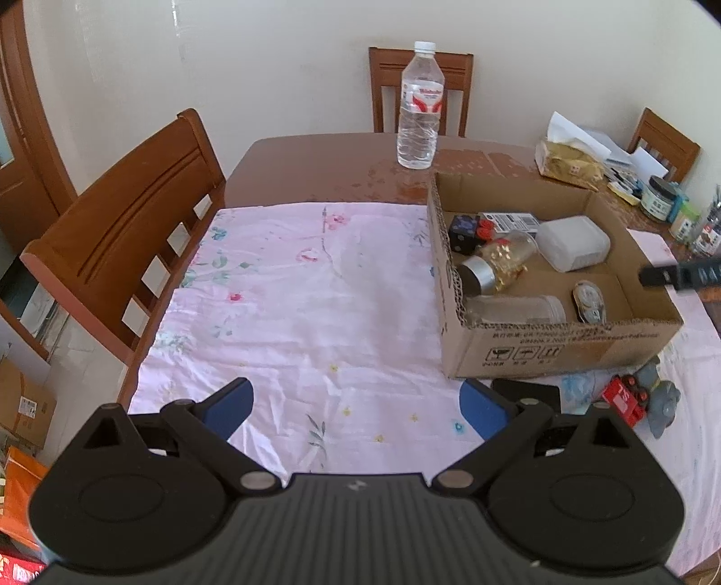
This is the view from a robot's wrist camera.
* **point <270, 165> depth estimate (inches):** 21.9
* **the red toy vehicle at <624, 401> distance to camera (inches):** 8.7
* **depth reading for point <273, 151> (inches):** 23.6
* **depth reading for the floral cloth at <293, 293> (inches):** 13.5
